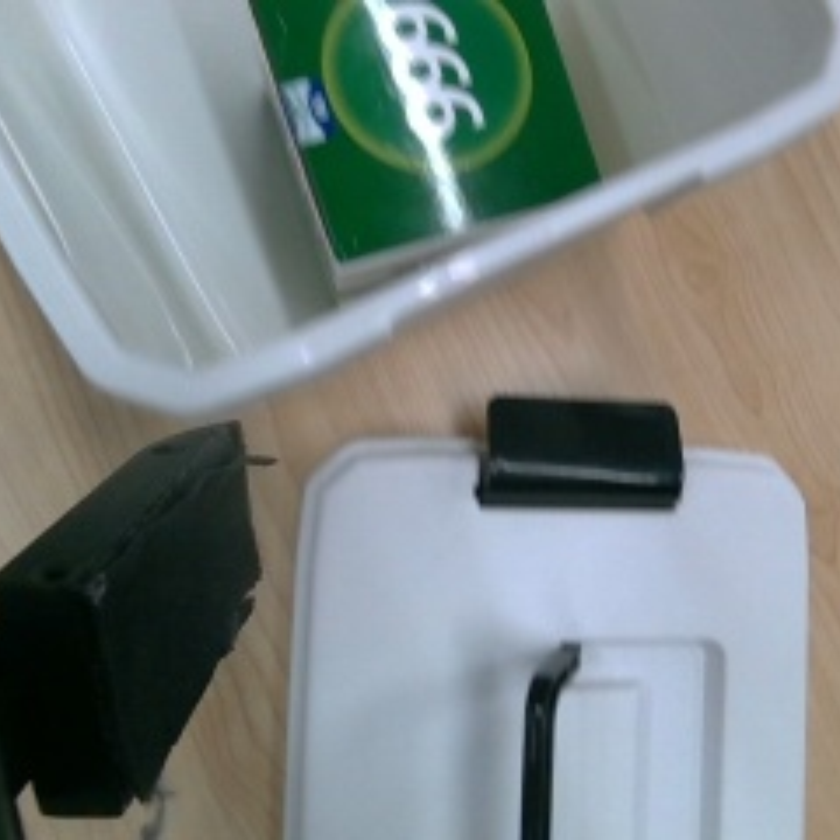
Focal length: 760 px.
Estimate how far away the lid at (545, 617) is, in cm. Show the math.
Actual span ~ 17.6 cm
Edge pixels: (295, 617), (806, 617)
Span in the image = 806 - 295 = 511 px
Depth = focal length * actual span / span in the image = 760 * 17.6 / 511 = 26.2 cm
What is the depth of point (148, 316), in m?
0.256
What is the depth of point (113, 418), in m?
0.254
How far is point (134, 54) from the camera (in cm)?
25.8
